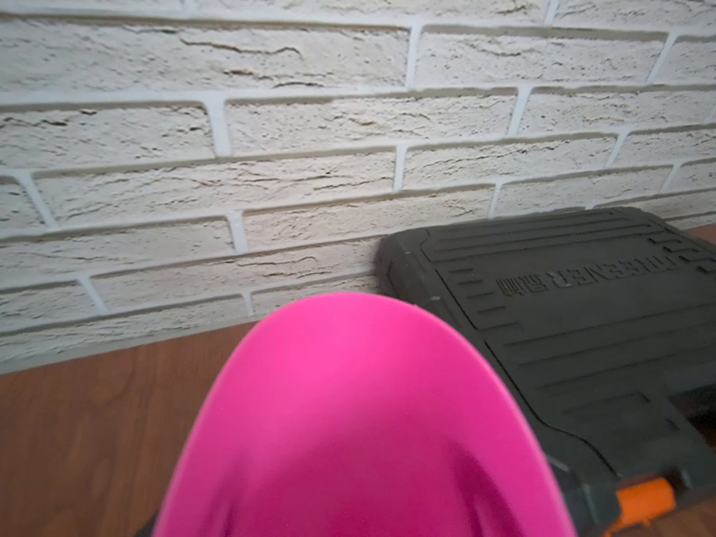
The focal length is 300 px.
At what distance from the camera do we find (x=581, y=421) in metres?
0.18

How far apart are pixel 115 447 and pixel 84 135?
0.23 metres

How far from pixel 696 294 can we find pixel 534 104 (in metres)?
0.23

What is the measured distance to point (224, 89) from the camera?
249 mm

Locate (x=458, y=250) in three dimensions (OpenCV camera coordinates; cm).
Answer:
(10.8, -1.8, 32.3)

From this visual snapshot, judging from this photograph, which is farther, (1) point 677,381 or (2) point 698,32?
(2) point 698,32

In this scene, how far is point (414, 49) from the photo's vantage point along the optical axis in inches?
10.85

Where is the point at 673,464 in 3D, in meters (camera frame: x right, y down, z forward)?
(0.171, 0.099, 0.161)

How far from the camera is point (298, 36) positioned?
0.24 metres

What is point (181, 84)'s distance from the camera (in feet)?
0.78

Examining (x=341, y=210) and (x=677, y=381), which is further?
(x=341, y=210)

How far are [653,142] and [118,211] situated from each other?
0.66 m

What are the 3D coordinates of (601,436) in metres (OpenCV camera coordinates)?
(0.139, 0.090, 0.171)

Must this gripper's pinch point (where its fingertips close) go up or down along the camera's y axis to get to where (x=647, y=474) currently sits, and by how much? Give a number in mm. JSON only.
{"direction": "down", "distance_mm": 49}

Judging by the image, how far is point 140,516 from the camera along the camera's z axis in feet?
0.66

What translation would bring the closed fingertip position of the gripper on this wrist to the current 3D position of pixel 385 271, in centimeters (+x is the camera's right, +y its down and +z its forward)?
(3.1, -4.9, 24.6)

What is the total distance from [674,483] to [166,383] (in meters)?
0.37

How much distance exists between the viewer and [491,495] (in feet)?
0.24

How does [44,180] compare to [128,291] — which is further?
[128,291]

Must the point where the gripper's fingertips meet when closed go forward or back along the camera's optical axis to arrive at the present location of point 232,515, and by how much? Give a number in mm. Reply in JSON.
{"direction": "back", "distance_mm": 27}

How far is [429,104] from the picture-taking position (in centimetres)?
30.6

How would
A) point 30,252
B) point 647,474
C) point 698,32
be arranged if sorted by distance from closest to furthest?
1. point 647,474
2. point 30,252
3. point 698,32

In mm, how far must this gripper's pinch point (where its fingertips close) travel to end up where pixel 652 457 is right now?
181

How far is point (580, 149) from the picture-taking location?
39.7 cm

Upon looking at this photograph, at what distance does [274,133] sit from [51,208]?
0.20m

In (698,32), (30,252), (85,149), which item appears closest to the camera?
(85,149)

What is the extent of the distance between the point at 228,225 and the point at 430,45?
0.25 meters
